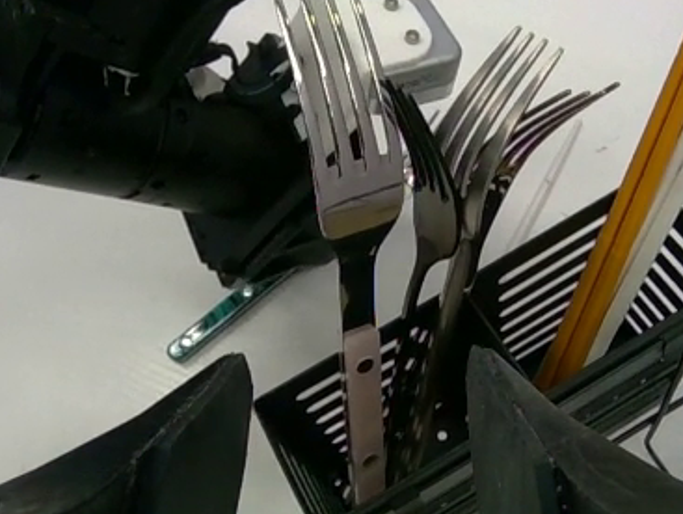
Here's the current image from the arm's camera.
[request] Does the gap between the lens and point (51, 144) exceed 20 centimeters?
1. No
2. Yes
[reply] 2
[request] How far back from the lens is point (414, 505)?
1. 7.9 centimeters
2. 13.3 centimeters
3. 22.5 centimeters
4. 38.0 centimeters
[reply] 3
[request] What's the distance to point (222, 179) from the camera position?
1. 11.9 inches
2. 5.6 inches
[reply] 1
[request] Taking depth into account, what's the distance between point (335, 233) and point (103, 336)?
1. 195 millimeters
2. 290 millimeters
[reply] 2
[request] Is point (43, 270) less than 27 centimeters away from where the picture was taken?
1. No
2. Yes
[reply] 1
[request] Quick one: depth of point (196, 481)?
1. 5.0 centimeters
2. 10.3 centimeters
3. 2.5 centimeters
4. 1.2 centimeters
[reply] 2
